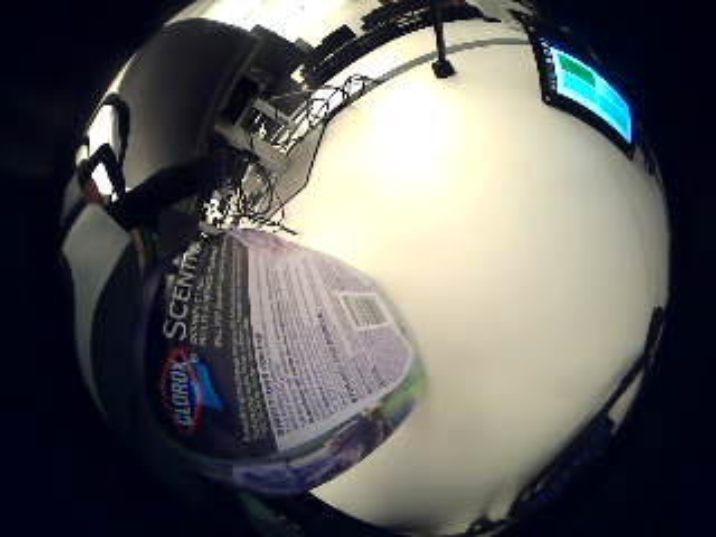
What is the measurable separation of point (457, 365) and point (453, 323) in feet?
0.09

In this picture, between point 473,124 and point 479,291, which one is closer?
point 479,291

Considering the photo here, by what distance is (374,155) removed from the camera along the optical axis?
0.619 feet

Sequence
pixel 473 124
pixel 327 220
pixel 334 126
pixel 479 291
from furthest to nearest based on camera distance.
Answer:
pixel 334 126, pixel 327 220, pixel 473 124, pixel 479 291

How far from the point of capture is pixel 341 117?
1.025 ft

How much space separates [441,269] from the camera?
10.9 cm

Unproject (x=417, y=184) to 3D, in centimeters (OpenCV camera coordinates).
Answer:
(4.7, -6.5, 13.7)

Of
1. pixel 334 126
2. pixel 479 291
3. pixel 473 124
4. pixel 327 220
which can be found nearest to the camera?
pixel 479 291

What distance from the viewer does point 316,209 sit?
0.815 ft

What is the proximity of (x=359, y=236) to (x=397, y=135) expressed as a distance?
0.429 ft

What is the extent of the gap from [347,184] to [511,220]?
0.612ft

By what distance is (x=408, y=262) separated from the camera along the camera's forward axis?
12.8cm

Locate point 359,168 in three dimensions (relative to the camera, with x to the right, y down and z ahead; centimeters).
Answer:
(-0.5, -11.7, 20.4)

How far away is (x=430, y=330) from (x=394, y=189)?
0.13 meters

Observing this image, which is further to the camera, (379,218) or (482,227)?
(379,218)

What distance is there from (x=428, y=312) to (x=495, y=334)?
46mm

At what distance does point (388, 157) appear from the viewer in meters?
0.17

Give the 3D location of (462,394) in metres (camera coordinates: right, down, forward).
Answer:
(0.062, 0.085, 0.076)

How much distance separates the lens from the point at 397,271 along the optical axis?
0.13m

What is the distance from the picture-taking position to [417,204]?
133 millimetres

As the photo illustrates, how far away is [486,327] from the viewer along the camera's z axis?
3.19 inches

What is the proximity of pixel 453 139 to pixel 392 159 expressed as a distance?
6.6 cm
